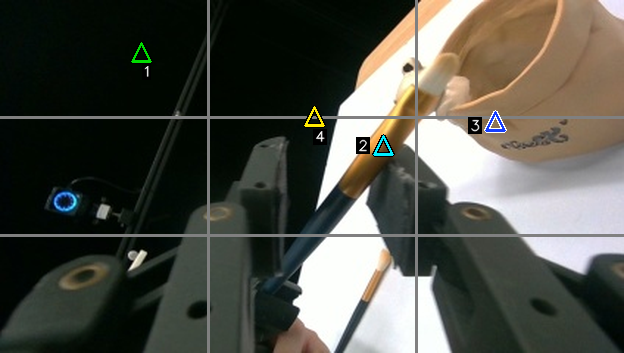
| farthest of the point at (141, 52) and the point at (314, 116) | The point at (314, 116). |
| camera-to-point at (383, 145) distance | 9.5 cm. |
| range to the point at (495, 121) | 15.7 cm. |
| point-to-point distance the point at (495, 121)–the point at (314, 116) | 119.0 cm. |
